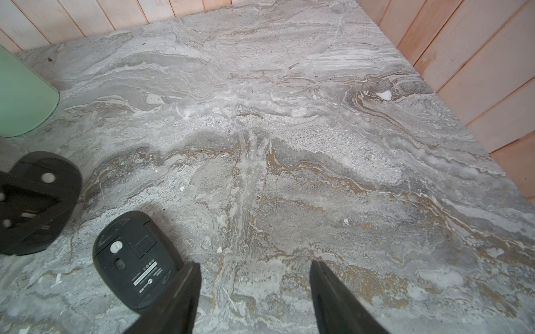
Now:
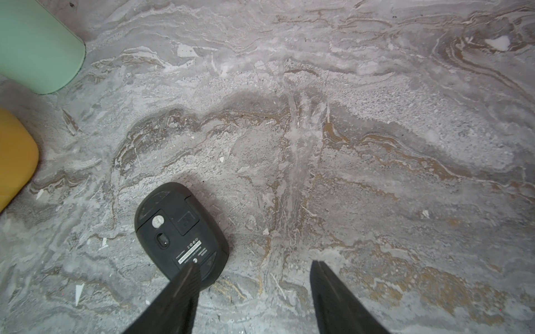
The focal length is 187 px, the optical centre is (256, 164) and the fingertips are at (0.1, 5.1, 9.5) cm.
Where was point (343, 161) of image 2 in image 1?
[282, 183]
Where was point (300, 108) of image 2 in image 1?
[248, 143]
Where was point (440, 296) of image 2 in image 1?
[361, 289]
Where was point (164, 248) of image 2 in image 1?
[120, 272]
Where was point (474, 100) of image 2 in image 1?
[372, 134]
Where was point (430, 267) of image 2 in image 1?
[352, 265]
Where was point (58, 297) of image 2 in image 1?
out of view
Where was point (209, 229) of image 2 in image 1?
[165, 250]
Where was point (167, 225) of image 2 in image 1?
[125, 249]
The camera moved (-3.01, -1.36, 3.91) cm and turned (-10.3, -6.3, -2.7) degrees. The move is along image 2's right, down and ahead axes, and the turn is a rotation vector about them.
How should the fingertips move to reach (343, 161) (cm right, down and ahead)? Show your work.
Same point in image 1: (282, 183)
Lens distortion: small
With the camera's turn undone = (282, 183) rotated by (10.3, 6.3, 2.7) degrees = (303, 151)
Disparity in x = 303 - 343 = -40 px
Pixels from centre = 303 - 256 = 47 px
Depth = (focal length × move right - pixels from centre × move ahead) / disparity = (187 × (-3.01) - 47 × 3.91) / (-40) = (-562.87 - 183.77) / (-40) = -746.64 / (-40) = 18.7 cm
Right of the camera = (x - centre x) × depth / focal length = (343 - 256) × 18.7 / 187 = 8.7 cm
Down from the camera = (y - centre y) × depth / focal length = (161 - 164) × 18.7 / 187 = -0.3 cm
Offset = (right, down, depth) - fingertips = (8.7, -0.3, 18.7) - (0.1, 5.1, 9.5) = (8.6, -5.4, 9.2) cm
If I closed now, would that point be between the fingertips? no
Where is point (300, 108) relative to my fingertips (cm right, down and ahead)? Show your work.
Same point in image 1: (248, 143)
Lens distortion: small
With the camera's turn undone = (248, 143) rotated by (10.3, 6.3, 2.7) degrees = (271, 108)
Disparity in x = 271 - 300 = -29 px
Pixels from centre = 271 - 256 = 15 px
Depth = (focal length × move right - pixels from centre × move ahead) / disparity = (187 × (-3.01) - 15 × 3.91) / (-29) = (-562.87 - 58.65) / (-29) = -621.52 / (-29) = 21.4 cm
Right of the camera ≈ 5.0 cm
Down from the camera ≈ -6.0 cm
Offset = (right, down, depth) - fingertips = (5.0, -6.0, 21.4) - (0.1, 5.1, 9.5) = (4.9, -11.1, 11.9) cm
If I closed now, would that point be between the fingertips? no
